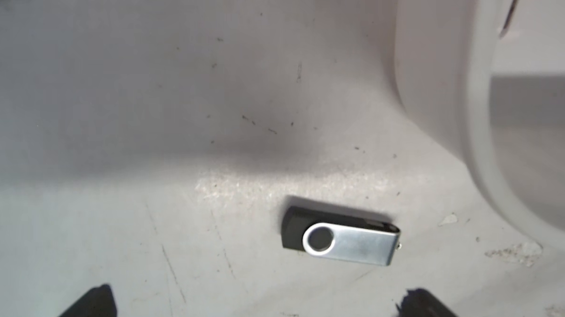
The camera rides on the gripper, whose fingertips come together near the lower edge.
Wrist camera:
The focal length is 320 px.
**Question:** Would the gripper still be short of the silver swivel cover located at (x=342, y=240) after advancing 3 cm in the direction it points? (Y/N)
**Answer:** Y

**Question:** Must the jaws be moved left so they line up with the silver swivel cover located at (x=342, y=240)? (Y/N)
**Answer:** N

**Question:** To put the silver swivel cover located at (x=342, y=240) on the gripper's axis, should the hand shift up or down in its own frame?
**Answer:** down

